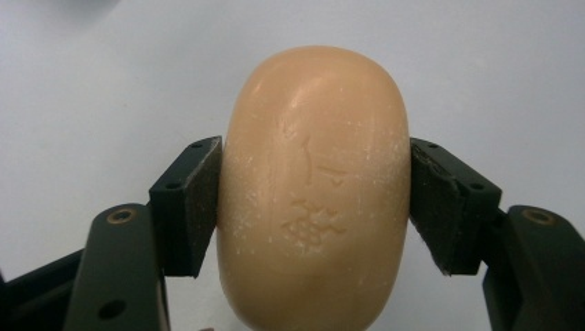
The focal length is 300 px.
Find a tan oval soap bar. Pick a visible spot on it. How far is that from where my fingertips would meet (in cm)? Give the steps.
Where the fingertips would meet: pixel (305, 152), depth: about 10.8 cm
Tan oval soap bar: pixel (315, 181), depth: about 7.6 cm
Forward = object depth - fingertip depth = 7.6 - 10.8 = -3.2 cm
Right of the fingertips: about 0.1 cm
Down from the fingertips: about 0.9 cm
Total distance = sqrt(forward^2 + right^2 + down^2) = sqrt((-3.2)^2 + 0.1^2 + 0.9^2) = 3.3 cm
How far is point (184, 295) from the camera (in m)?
0.159
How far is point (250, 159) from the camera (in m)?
0.082
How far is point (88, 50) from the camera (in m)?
0.193
